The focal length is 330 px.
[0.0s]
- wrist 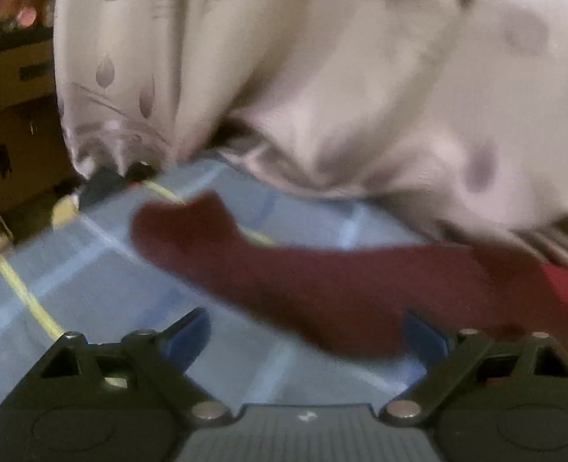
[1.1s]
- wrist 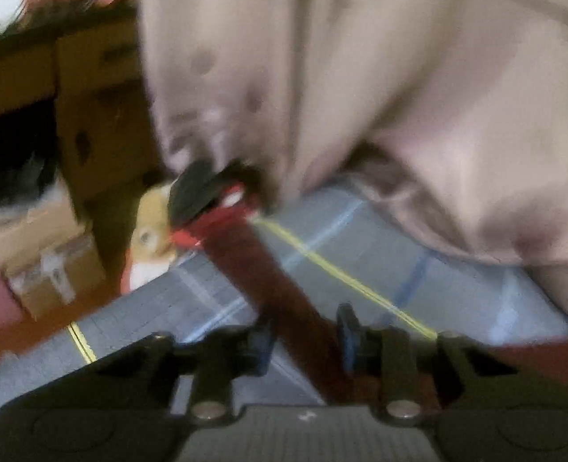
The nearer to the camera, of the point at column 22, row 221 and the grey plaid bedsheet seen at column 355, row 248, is the grey plaid bedsheet seen at column 355, row 248.
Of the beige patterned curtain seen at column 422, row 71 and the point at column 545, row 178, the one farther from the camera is the beige patterned curtain seen at column 422, row 71.
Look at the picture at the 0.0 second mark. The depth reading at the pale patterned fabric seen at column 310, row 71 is 455 millimetres.
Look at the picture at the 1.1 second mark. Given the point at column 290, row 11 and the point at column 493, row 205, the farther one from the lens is the point at column 290, row 11.
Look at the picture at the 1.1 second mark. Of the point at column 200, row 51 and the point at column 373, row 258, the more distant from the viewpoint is the point at column 200, row 51.
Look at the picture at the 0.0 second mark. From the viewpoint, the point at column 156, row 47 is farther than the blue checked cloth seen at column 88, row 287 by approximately 289 millimetres.
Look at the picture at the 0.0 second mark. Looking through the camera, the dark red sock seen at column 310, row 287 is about 271 millimetres away.
